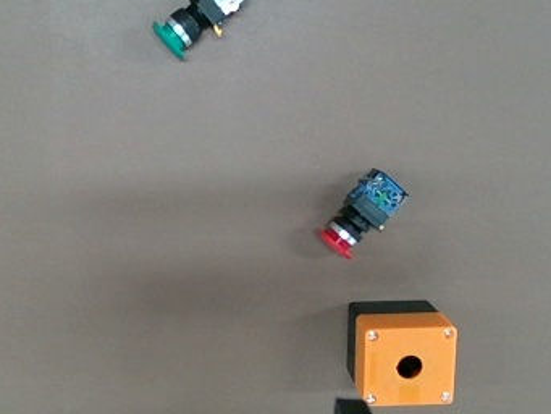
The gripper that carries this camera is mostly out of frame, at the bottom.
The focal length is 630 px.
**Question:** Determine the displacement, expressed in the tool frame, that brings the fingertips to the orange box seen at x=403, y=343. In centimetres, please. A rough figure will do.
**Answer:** Right by 19 centimetres / down by 12 centimetres / forward by 35 centimetres

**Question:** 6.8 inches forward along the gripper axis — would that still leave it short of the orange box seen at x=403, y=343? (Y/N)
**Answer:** Y

